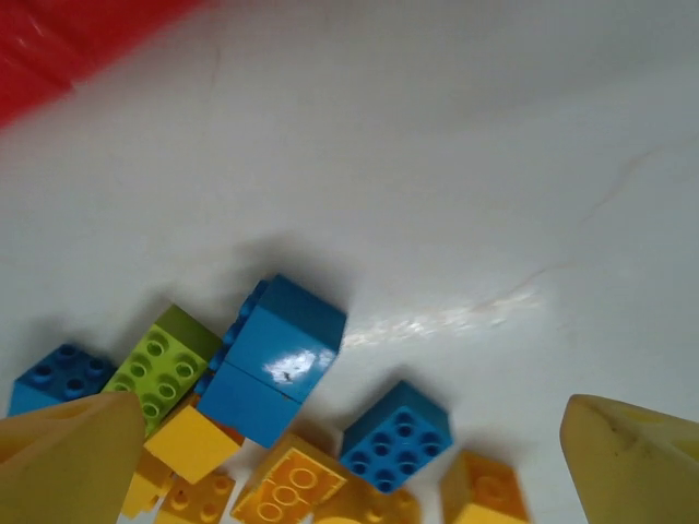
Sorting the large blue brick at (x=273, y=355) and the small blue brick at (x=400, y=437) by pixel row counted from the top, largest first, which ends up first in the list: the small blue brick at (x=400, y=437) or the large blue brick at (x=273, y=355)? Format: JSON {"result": "the small blue brick"}
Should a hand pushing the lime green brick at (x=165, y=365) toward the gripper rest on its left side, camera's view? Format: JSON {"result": "yes"}
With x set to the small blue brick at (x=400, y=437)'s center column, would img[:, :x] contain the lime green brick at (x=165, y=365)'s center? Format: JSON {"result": "yes"}
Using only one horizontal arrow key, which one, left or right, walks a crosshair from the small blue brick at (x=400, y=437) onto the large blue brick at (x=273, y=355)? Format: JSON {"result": "left"}
